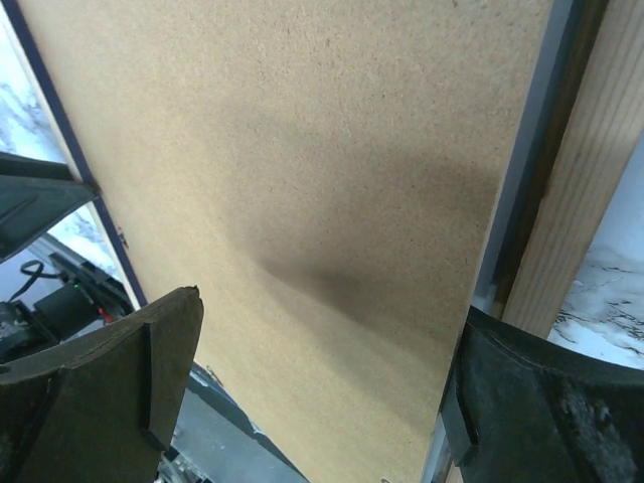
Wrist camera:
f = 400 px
From the camera's viewpoint, the farther of the surface at (435, 181) and the surface at (250, 95) is the surface at (250, 95).
The camera depth at the surface at (197, 257) is 224 millimetres.
In this image, the depth of the surface at (559, 364) is roughly 73 millimetres.
